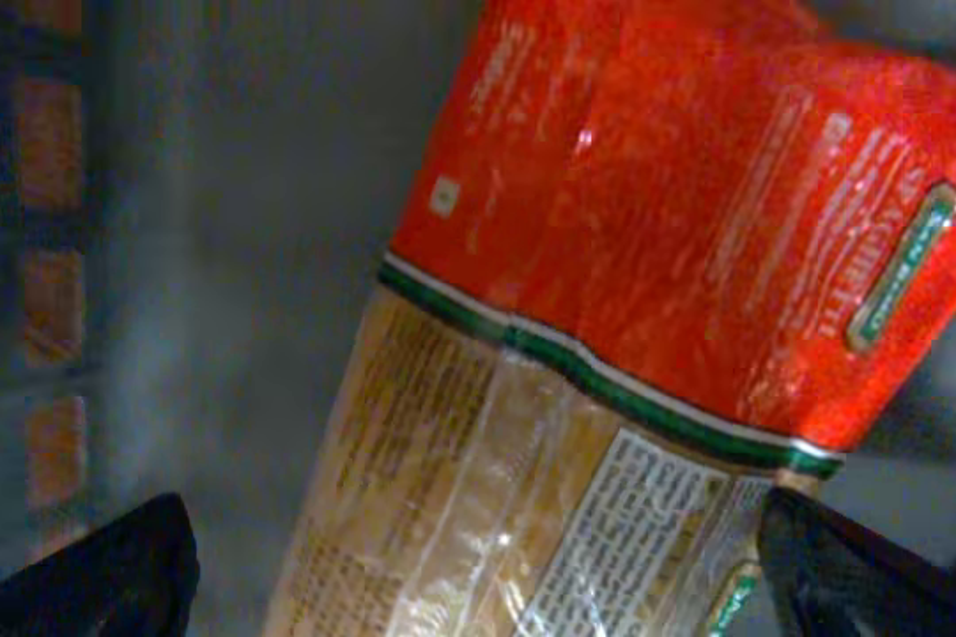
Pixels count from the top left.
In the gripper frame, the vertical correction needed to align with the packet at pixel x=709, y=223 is 1.8in up.
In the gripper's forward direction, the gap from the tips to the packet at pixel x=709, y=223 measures 0.8in.
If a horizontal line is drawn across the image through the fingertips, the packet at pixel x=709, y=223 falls above it.
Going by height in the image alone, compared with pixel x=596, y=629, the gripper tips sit higher.
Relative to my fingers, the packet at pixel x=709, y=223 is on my right.
